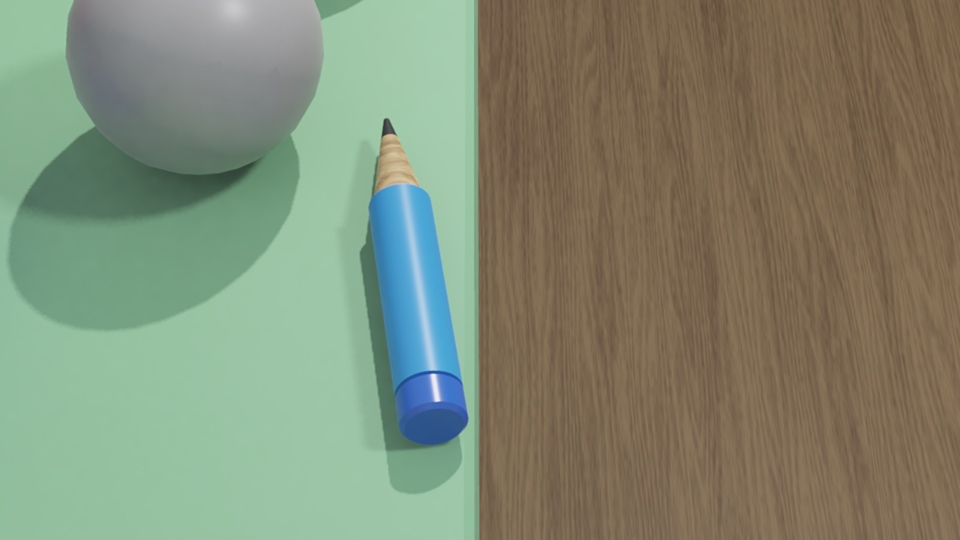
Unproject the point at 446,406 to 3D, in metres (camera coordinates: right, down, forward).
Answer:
(-0.007, 0.027, 0.364)

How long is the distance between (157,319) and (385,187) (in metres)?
0.057

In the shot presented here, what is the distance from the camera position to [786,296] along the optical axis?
1202 mm

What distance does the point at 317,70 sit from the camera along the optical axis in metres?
0.407

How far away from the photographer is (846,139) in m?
1.293

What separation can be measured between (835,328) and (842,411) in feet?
0.215

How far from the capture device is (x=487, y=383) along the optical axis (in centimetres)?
116.5

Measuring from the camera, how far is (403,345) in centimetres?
37.4

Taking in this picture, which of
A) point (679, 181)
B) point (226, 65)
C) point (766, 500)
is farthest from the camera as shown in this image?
point (679, 181)

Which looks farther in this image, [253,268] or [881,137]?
[881,137]

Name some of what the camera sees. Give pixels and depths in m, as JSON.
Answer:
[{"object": "marker", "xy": [415, 301], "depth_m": 0.380}]

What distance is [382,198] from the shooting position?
0.401 m

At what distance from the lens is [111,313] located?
39.9cm

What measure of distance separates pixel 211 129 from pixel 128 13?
0.029 m

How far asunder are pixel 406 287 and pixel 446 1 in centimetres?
10.6

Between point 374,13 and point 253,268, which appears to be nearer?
point 253,268

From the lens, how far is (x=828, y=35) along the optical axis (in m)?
1.363

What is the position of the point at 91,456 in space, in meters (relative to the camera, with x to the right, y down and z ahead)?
(-0.079, 0.038, 0.375)
